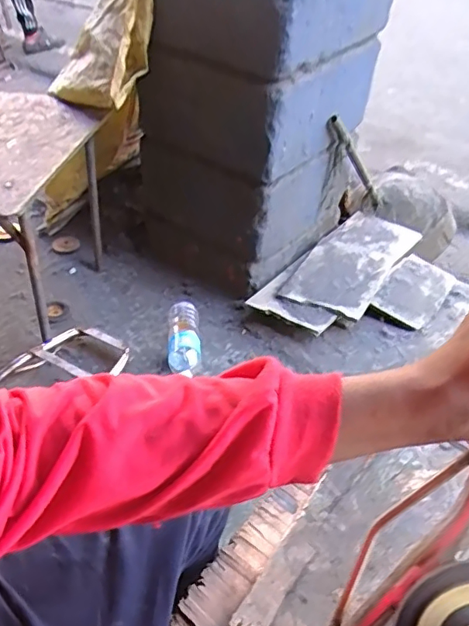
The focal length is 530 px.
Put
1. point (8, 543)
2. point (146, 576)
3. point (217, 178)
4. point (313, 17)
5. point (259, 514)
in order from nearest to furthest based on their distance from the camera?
point (8, 543), point (146, 576), point (259, 514), point (313, 17), point (217, 178)

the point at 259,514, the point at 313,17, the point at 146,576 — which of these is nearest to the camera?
the point at 146,576

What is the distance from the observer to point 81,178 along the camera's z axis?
164.0cm

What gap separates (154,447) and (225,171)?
1267mm

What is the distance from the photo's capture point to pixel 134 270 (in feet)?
5.326

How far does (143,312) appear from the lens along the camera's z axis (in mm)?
1477

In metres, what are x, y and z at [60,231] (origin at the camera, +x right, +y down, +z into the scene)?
(-0.575, -0.256, 1.779)

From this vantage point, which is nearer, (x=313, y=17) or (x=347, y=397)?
(x=347, y=397)

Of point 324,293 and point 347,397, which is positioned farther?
point 324,293

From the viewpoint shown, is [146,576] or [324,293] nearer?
[146,576]

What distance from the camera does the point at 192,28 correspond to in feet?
4.097

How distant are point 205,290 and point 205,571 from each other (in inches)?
41.45

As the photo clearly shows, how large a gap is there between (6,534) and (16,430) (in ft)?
0.190

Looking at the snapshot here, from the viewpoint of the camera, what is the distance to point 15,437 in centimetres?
26.6

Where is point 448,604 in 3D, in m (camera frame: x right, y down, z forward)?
(0.121, 0.166, 0.295)

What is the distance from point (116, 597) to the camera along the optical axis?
1.299 feet

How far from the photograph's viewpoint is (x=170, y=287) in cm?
153.5

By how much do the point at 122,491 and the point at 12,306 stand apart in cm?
131.5

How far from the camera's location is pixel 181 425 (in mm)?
286

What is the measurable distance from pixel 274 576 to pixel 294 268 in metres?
1.051

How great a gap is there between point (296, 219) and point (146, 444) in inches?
49.12

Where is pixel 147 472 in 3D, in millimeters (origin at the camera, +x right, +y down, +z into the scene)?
(-48, 88, 279)

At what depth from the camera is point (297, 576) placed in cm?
52.5
